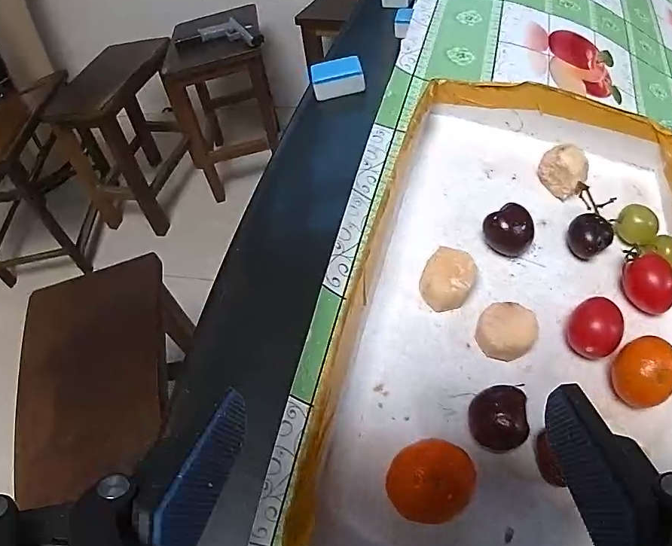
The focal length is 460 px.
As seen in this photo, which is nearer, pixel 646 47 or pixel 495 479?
pixel 495 479

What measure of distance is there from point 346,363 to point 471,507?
86mm

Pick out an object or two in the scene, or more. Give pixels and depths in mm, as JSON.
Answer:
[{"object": "dark plum", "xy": [499, 419], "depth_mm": 180}]

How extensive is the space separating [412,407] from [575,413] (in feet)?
0.392

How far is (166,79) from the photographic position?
104.4 cm

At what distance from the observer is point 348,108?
350 millimetres

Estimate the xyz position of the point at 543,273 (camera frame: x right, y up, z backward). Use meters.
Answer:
(0.116, -0.001, -0.242)

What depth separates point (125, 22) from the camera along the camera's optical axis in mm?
1406

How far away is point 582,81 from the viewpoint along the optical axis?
1.082 ft

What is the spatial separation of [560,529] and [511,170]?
220mm

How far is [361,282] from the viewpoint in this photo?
8.16 inches

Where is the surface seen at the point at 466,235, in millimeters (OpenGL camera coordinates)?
(75, 22, -258)

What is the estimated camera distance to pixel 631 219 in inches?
9.29

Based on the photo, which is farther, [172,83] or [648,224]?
[172,83]

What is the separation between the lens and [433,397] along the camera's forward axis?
0.210m

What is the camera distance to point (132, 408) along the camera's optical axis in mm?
519

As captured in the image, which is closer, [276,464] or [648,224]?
[276,464]

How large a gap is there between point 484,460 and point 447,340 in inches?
2.50
